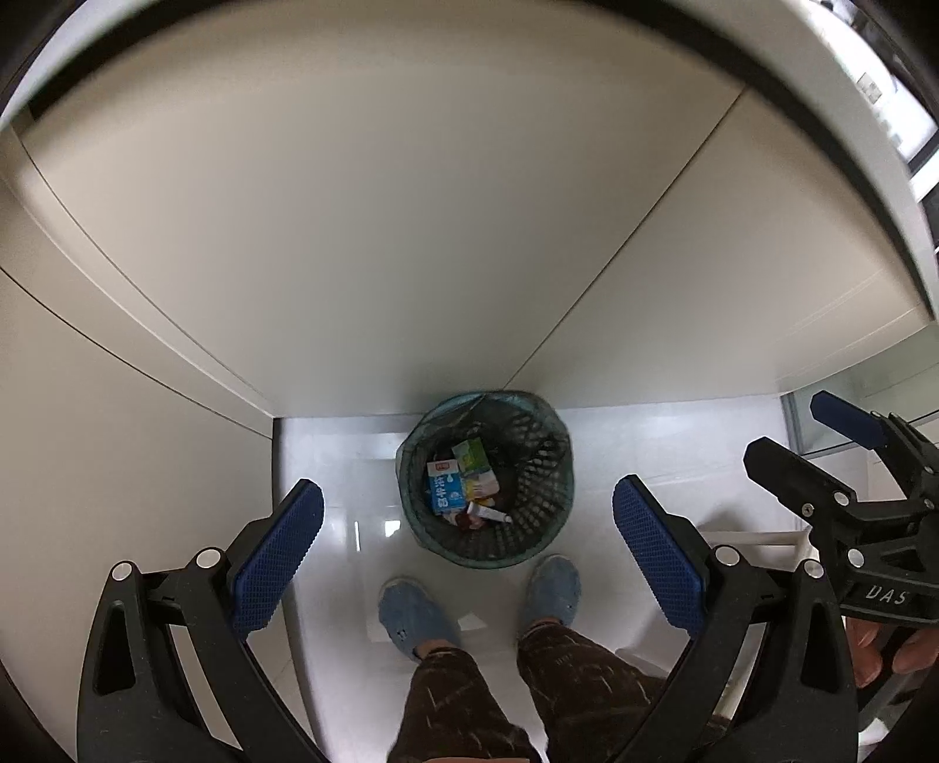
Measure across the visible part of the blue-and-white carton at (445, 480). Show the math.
True span ≈ 10.9 cm
Endpoints: (443, 460), (449, 513)
Span in pixels = sqrt((449 - 443)^2 + (513 - 460)^2) = 53 px
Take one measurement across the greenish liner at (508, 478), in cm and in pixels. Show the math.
True span ≈ 27.7 cm
Endpoints: (398, 485), (573, 475)
Span in pixels = sqrt((573 - 398)^2 + (485 - 475)^2) = 175 px
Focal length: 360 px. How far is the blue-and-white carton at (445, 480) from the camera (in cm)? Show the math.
Distance = focal length * true span / span in pixels = 360 * 10.9 / 53 = 74.0 cm
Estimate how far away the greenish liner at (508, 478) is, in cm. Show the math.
Distance = focal length * true span / span in pixels = 360 * 27.7 / 175 = 57.0 cm
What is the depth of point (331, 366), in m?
0.421
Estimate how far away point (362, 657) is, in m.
0.641
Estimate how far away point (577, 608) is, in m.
0.737
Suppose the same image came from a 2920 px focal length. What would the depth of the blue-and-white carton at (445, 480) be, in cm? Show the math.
Distance = focal length * true span / span in pixels = 2920 * 10.9 / 53 = 600.5 cm
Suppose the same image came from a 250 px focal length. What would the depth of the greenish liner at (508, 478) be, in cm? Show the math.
Distance = focal length * true span / span in pixels = 250 * 27.7 / 175 = 39.6 cm
